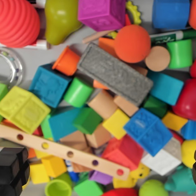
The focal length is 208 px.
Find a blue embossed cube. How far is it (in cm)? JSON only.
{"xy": [147, 130], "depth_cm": 34.3}
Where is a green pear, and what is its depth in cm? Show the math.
Pixel: (60, 18)
Endpoints: (46, 22), (80, 22)
Size in the image = 80 - 46 = 34 px
True size ≈ 5.4 cm
Depth = focal length × true size / size in the image = 208 × 5.4 / 34 = 33.0 cm
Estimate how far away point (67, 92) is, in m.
0.38
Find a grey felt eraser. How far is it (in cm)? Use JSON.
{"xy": [114, 74], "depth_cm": 34.7}
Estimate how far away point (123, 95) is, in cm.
34.7
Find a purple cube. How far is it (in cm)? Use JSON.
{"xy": [103, 12], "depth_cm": 30.3}
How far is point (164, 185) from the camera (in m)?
0.43
